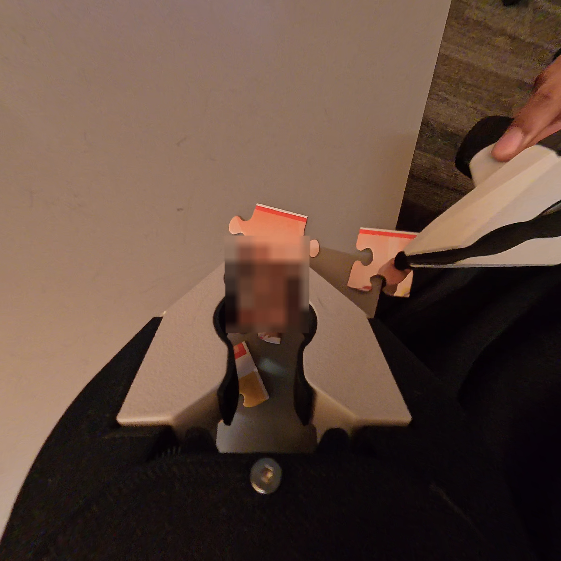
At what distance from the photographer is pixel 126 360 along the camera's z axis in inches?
2.96

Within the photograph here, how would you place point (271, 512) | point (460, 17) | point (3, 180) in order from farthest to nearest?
point (460, 17) > point (3, 180) > point (271, 512)

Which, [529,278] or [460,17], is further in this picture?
[460,17]

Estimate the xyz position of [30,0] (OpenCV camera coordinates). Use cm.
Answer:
(-16.6, -18.4, 18.0)

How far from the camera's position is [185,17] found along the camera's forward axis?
0.630 feet

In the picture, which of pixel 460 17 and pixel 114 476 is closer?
pixel 114 476

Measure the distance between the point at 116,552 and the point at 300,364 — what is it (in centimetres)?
5.5

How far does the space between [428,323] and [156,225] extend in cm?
18.2

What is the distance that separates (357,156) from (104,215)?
15.9 cm

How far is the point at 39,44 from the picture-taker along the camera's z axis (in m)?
0.173

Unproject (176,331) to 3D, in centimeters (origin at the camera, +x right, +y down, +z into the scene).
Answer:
(-3.5, 1.8, 8.7)

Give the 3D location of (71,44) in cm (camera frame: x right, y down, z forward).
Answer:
(-13.6, -15.1, 17.6)

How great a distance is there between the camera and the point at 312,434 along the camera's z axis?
13.5 cm

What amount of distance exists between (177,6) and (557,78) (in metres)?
0.228

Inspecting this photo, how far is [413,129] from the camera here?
0.191 m

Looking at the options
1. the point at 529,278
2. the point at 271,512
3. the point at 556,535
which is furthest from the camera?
the point at 529,278

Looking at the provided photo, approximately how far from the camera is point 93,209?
0.151 meters

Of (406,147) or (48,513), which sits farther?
(406,147)

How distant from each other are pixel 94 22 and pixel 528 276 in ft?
1.107

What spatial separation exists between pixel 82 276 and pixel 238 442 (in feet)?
0.398

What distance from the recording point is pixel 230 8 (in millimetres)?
198

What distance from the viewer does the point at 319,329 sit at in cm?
9.0

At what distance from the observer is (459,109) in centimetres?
113.0
